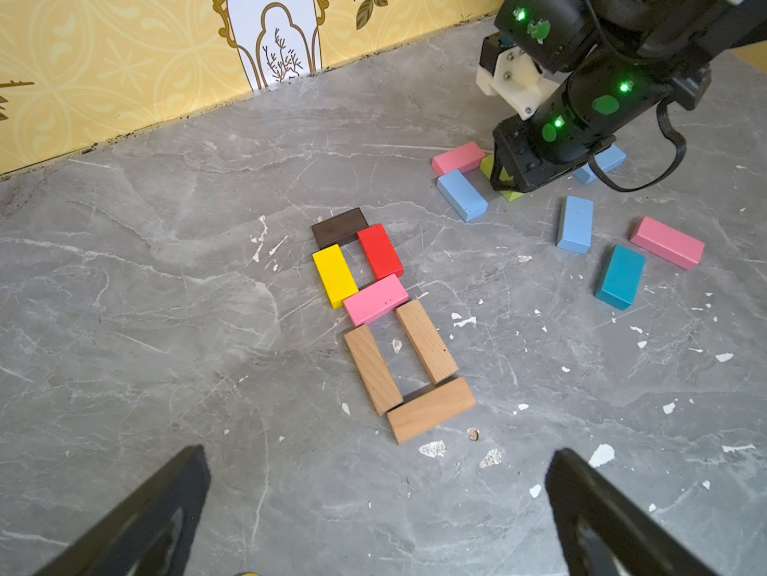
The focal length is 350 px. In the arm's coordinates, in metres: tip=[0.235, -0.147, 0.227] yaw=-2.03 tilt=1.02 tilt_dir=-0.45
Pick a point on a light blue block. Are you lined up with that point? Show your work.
Light blue block: at (456, 188)
Where the gripper would land, going straight down: (378, 485)
Error right in the picture ~ 0.095 m
Error up in the picture ~ 0.279 m
Picture right, in the arm's axes = (cos(yaw), sin(yaw)) = (cos(-2.03), sin(-2.03)) = (-0.443, -0.896)
Picture up, in the arm's axes = (-sin(yaw), cos(yaw)) = (0.896, -0.443)
Move = error right * picture right + error up * picture up = 0.095 * (-0.443, -0.896) + 0.279 * (0.896, -0.443) = (0.208, -0.209) m
New position = tip + move = (0.235, -0.147) + (0.208, -0.209) = (0.443, -0.356) m
Length of the move = sqrt(0.208**2 + (-0.209)**2) = 0.295 m
Lined up (within 0.02 m)? 0.295 >= 0.02, so no
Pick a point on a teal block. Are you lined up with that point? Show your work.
Teal block: at (623, 271)
Where the gripper would land, going straight down: (378, 485)
Error right in the picture ~ 0.246 m
Error up in the picture ~ 0.171 m
Picture right, in the arm's axes = (cos(yaw), sin(yaw)) = (cos(-2.03), sin(-2.03)) = (-0.443, -0.896)
Picture up, in the arm's axes = (-sin(yaw), cos(yaw)) = (0.896, -0.443)
Move = error right * picture right + error up * picture up = 0.246 * (-0.443, -0.896) + 0.171 * (0.896, -0.443) = (0.044, -0.296) m
New position = tip + move = (0.235, -0.147) + (0.044, -0.296) = (0.279, -0.443) m
Length of the move = sqrt(0.044**2 + (-0.296)**2) = 0.299 m
Lined up (within 0.02 m)? 0.299 >= 0.02, so no
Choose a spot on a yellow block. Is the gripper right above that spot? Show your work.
Yellow block: at (331, 264)
Where the gripper would land, going straight down: (378, 485)
Error right in the picture ~ -0.047 m
Error up in the picture ~ 0.188 m
Picture right, in the arm's axes = (cos(yaw), sin(yaw)) = (cos(-2.03), sin(-2.03)) = (-0.443, -0.896)
Picture up, in the arm's axes = (-sin(yaw), cos(yaw)) = (0.896, -0.443)
Move = error right * picture right + error up * picture up = -0.047 * (-0.443, -0.896) + 0.188 * (0.896, -0.443) = (0.189, -0.041) m
New position = tip + move = (0.235, -0.147) + (0.189, -0.041) = (0.424, -0.188) m
Length of the move = sqrt(0.189**2 + (-0.041)**2) = 0.193 m
Lined up (within 0.02 m)? 0.193 >= 0.02, so no
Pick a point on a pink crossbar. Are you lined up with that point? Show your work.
Pink crossbar: at (654, 236)
Where the gripper would land, going straight down: (378, 485)
Error right in the picture ~ 0.291 m
Error up in the picture ~ 0.208 m
Picture right, in the arm's axes = (cos(yaw), sin(yaw)) = (cos(-2.03), sin(-2.03)) = (-0.443, -0.896)
Picture up, in the arm's axes = (-sin(yaw), cos(yaw)) = (0.896, -0.443)
Move = error right * picture right + error up * picture up = 0.291 * (-0.443, -0.896) + 0.208 * (0.896, -0.443) = (0.057, -0.353) m
New position = tip + move = (0.235, -0.147) + (0.057, -0.353) = (0.292, -0.500) m
Length of the move = sqrt(0.057**2 + (-0.353)**2) = 0.358 m
Lined up (within 0.02 m)? 0.358 >= 0.02, so no
